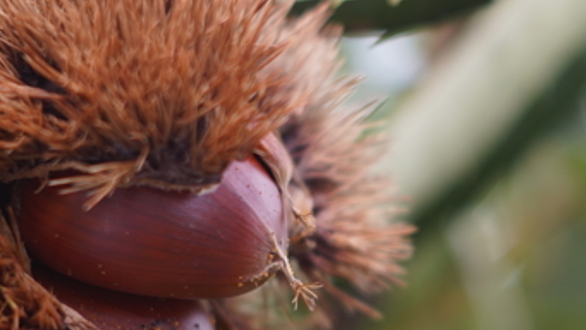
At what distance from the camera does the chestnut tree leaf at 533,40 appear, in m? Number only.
0.203

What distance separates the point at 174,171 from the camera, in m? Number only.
0.138

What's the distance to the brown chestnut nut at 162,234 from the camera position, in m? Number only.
0.139

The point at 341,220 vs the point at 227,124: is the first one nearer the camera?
no

